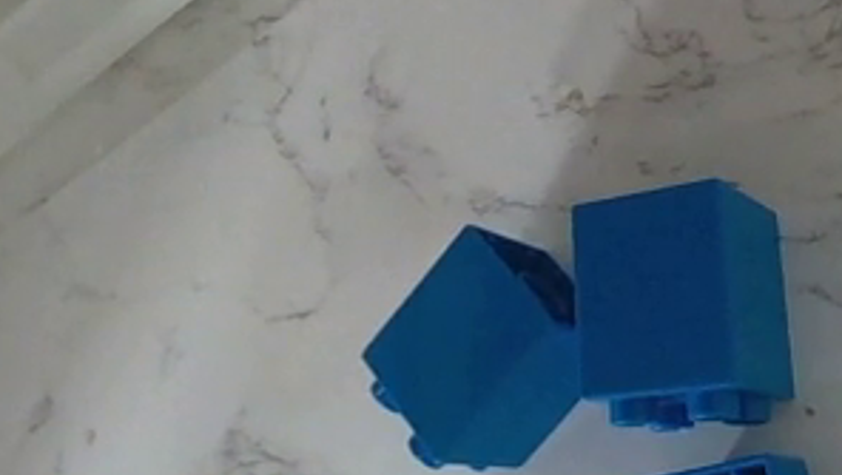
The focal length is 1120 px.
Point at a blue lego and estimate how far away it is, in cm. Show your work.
Position in the image: (681, 265)
Endpoints: (673, 188), (691, 421)
Span in the image = √((691 − 673)² + (421 − 188)²) = 234 px
Actual span ≈ 4.3 cm
Depth = focal length × actual span ÷ span in the image = 1120 × 4.3 ÷ 234 = 20.6 cm
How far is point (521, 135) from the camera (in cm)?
27.4
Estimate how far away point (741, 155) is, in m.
0.241
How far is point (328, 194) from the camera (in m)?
0.303
